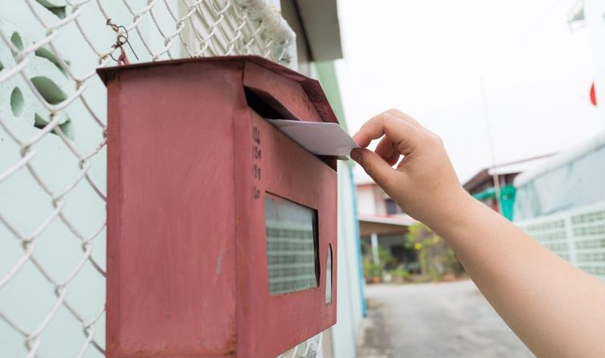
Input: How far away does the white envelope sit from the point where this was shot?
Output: About 0.687m.
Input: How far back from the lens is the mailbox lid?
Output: About 0.612m.
